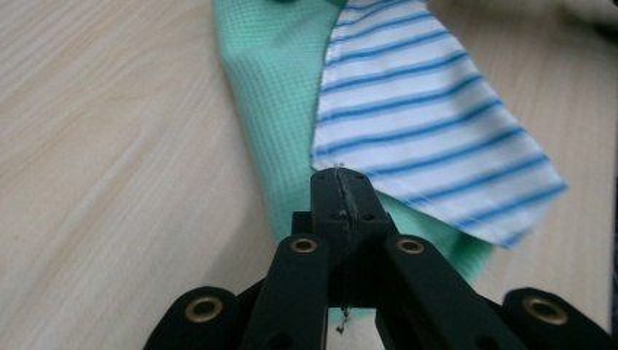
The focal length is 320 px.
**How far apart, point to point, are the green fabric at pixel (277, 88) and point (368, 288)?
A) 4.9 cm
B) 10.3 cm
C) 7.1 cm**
B

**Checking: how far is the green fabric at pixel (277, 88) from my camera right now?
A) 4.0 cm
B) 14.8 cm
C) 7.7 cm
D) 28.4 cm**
B

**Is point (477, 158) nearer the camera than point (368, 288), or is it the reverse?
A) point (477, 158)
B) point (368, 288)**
B

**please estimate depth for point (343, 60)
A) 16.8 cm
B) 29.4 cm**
A

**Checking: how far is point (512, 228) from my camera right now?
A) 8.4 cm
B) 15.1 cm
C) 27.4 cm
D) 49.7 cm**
B

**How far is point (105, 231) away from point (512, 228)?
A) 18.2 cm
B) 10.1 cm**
A

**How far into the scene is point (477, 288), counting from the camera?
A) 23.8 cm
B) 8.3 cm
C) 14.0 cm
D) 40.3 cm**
C

